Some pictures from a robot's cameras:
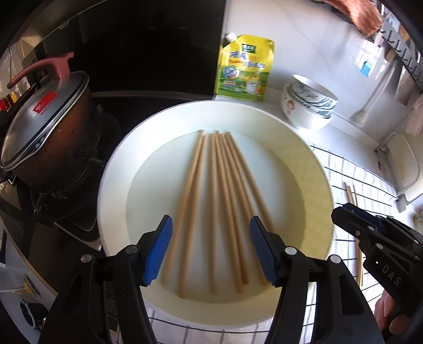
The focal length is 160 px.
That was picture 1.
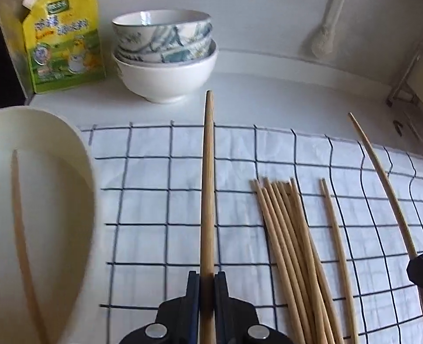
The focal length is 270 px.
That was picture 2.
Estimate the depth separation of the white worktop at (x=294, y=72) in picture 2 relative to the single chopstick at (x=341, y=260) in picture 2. From the viewpoint, the white worktop at (x=294, y=72) in picture 2 is farther than the single chopstick at (x=341, y=260) in picture 2 by approximately 19.9 centimetres.
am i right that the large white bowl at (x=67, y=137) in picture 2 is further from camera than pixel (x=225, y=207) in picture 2 no
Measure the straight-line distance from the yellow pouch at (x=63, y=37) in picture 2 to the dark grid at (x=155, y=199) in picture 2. Straight-line distance, the yellow pouch at (x=63, y=37) in picture 2 to the dark grid at (x=155, y=199) in picture 2: 30.1 centimetres.
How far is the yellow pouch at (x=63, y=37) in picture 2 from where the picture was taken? Relative to the camera, the yellow pouch at (x=63, y=37) in picture 2 sits at a depth of 32.8 centimetres.
